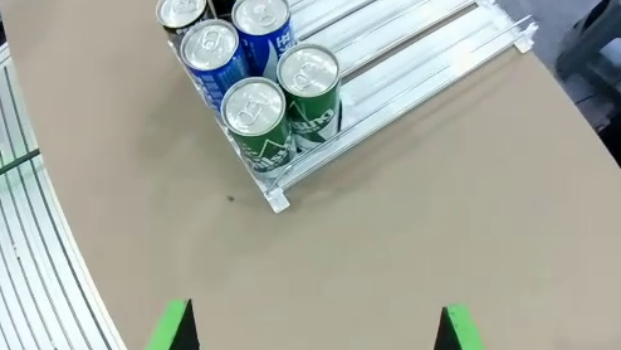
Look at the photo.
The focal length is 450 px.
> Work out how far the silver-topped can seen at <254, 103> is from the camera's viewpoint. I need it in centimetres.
35.7 cm or so.
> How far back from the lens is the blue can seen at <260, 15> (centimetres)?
The camera is 37.8 cm from the blue can seen at <260, 15>.
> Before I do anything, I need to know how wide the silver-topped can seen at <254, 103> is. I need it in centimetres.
Somewhere near 4.5 cm.
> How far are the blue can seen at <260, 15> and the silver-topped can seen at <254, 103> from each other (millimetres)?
About 87 mm apart.
